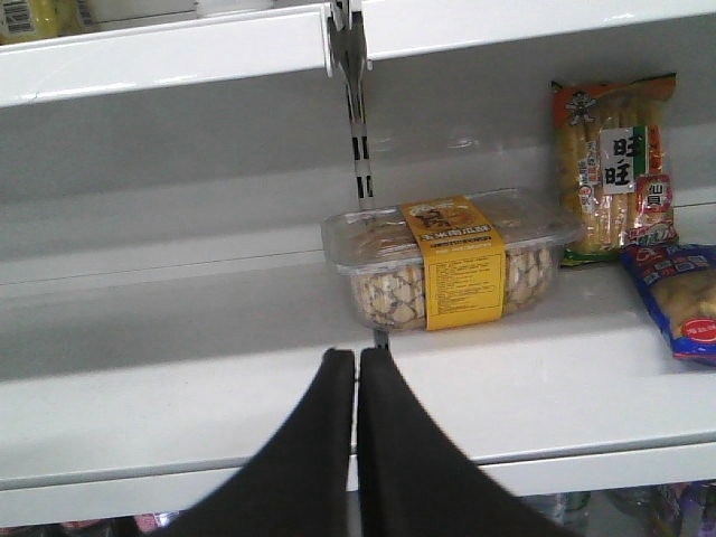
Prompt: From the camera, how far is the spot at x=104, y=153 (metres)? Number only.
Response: 0.670

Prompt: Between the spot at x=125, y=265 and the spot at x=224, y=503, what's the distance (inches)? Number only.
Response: 28.8

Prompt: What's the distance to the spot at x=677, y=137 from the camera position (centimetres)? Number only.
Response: 66.0

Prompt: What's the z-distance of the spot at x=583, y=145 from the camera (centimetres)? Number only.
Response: 60.6

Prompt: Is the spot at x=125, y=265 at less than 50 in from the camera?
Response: yes

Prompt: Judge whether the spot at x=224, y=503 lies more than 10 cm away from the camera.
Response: no

